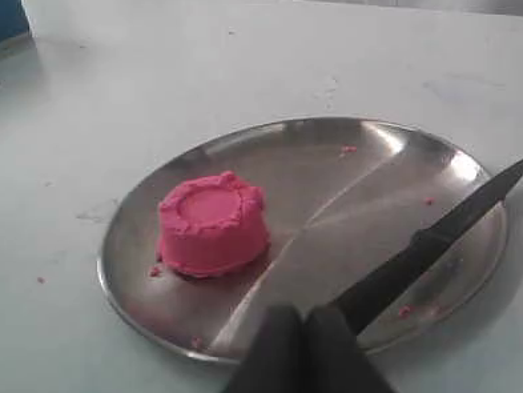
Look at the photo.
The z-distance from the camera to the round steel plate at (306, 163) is 52.8 cm.
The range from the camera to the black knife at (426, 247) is 40.0 cm.
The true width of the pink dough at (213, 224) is 6.8 cm.
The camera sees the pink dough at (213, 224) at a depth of 40.9 cm.
